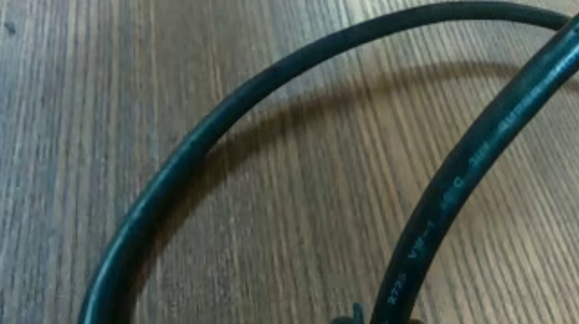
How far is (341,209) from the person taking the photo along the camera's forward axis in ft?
0.448

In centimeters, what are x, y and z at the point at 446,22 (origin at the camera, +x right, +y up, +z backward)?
(5.1, 4.6, -18.5)

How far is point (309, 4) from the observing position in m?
0.175

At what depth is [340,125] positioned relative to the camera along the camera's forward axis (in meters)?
0.151

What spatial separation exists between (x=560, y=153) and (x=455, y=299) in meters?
0.063

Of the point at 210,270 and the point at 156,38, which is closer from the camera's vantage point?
the point at 210,270

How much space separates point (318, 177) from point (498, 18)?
0.098 m

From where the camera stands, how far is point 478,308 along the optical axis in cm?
12.8

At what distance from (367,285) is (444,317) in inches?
0.73

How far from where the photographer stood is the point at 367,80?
0.162m

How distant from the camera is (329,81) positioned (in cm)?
15.9

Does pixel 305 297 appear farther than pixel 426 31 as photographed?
No

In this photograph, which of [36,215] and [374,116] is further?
[374,116]

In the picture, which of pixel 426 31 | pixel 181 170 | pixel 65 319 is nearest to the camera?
pixel 65 319

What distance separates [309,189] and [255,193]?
1.3 cm

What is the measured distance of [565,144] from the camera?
16.4cm

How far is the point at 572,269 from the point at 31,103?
0.436ft

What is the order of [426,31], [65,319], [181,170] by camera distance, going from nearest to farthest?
[65,319] → [181,170] → [426,31]

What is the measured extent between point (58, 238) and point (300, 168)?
0.052 meters

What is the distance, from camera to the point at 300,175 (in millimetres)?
139

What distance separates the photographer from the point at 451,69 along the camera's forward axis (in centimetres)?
17.3

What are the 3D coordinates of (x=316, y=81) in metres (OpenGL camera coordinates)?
(0.008, 0.022, -0.158)

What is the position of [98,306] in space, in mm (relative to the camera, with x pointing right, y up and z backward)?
(-34, -26, -113)
